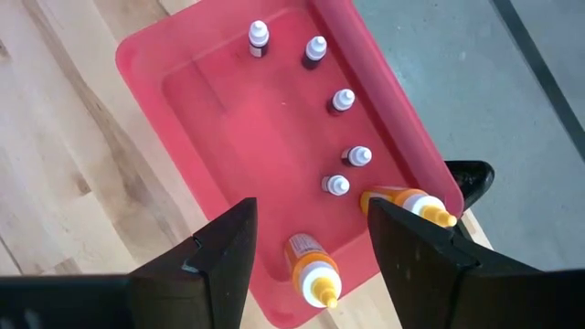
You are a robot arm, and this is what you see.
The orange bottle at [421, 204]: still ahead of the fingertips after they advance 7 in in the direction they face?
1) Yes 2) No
2
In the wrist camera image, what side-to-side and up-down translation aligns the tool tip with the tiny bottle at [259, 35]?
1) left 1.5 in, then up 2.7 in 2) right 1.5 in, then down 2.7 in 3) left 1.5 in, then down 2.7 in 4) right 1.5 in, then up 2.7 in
1
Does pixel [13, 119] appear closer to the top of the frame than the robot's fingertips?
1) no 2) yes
2
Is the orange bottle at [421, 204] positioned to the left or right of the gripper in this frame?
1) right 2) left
1
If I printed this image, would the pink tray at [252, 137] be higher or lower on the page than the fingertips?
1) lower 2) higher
2
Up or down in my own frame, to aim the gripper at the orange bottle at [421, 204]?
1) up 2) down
2
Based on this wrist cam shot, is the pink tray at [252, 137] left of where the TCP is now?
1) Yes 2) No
1
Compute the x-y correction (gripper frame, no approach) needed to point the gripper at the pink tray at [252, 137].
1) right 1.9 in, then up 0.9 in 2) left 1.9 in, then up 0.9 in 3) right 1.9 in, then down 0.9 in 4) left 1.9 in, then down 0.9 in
4
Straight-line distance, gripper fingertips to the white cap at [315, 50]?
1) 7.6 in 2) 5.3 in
1
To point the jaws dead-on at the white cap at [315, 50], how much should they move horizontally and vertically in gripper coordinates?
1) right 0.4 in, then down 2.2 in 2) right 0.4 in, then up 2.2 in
2
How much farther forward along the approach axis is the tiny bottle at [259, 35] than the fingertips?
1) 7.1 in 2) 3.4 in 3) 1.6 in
1
